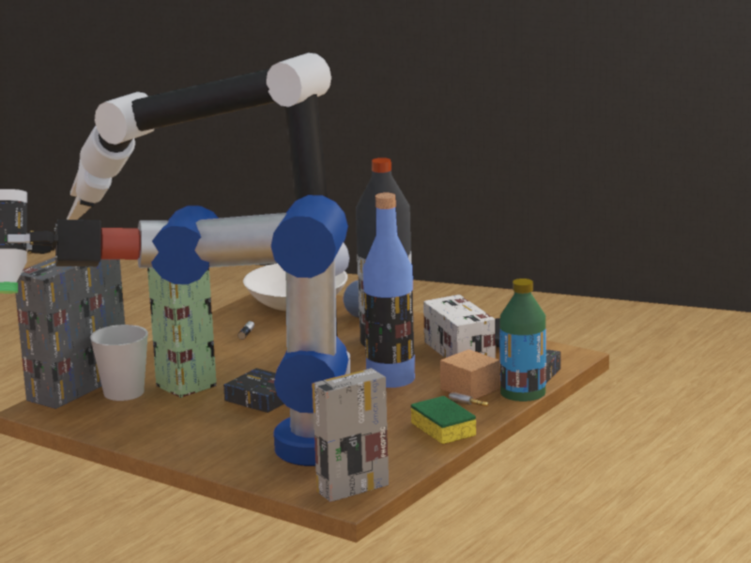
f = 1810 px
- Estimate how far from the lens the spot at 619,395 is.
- Its depth is about 15.8 ft.
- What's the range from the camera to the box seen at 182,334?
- About 9.1 ft.
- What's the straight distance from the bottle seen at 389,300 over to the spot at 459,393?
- roughly 0.6 ft
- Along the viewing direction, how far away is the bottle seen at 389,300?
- It's about 9.1 ft away.
